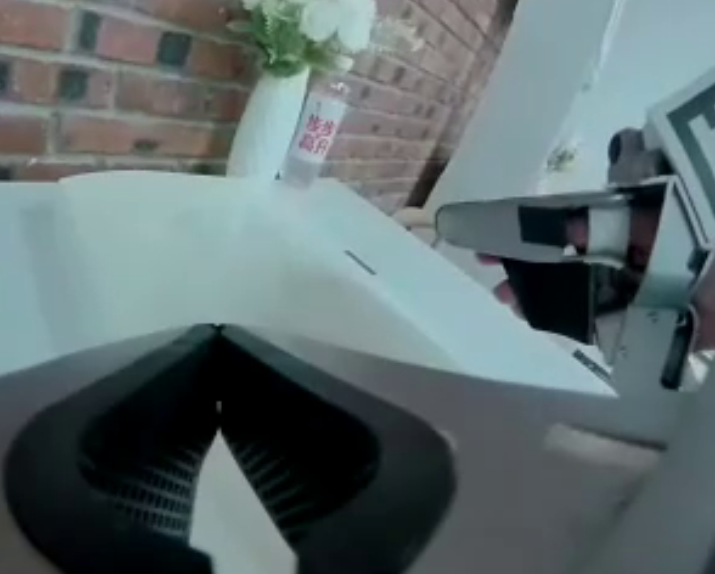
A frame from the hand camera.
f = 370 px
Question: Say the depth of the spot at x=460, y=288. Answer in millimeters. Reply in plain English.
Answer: From the viewpoint of this photo, the spot at x=460, y=288 is 615mm away.

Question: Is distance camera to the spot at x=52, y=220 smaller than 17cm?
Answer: Nope

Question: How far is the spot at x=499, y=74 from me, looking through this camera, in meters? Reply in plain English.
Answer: The spot at x=499, y=74 has a depth from the camera of 0.971m.

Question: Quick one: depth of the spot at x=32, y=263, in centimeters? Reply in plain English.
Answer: The distance between the lens and the spot at x=32, y=263 is 23.2cm.

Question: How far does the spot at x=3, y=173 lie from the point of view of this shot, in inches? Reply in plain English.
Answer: Looking through the camera, the spot at x=3, y=173 is about 10.0in away.

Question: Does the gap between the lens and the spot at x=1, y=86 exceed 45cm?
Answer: Nope

